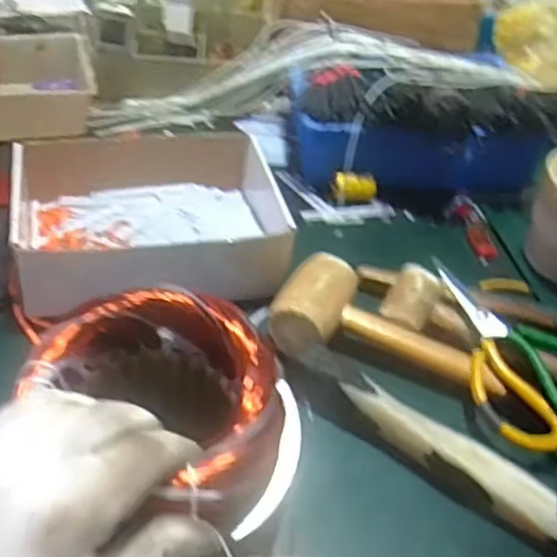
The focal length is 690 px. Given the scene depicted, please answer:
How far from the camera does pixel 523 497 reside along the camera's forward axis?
490mm

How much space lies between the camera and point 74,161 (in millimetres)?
725

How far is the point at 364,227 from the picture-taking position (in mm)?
786

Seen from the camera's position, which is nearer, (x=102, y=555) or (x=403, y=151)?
(x=102, y=555)

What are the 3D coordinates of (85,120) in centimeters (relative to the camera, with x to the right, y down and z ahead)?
(-24.4, -20.0, 87.0)

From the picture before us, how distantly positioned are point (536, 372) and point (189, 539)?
37.2 centimetres

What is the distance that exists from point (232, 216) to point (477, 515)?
37.4 cm

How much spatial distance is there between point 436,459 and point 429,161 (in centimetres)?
42.6

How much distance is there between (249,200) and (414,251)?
18.7 cm

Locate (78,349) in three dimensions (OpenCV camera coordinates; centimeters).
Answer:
(-11.2, 4.0, 38.4)

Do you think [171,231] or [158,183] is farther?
[158,183]

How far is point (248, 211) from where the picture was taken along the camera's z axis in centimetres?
72.8

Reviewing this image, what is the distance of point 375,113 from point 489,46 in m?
0.35

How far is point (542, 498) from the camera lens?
0.49 meters

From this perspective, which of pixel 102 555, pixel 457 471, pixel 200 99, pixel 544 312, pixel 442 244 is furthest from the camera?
pixel 200 99

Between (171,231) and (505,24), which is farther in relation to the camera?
(505,24)

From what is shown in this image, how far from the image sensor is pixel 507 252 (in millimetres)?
758

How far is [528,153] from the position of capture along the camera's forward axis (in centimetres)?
81.9

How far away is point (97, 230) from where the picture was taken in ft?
2.23

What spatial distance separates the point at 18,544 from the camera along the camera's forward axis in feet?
0.84

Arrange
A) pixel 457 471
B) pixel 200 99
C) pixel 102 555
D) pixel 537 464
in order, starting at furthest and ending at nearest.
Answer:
1. pixel 200 99
2. pixel 537 464
3. pixel 457 471
4. pixel 102 555

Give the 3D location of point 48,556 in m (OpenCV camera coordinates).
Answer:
(-0.085, 0.103, 0.255)

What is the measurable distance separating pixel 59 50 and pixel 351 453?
70.3 centimetres
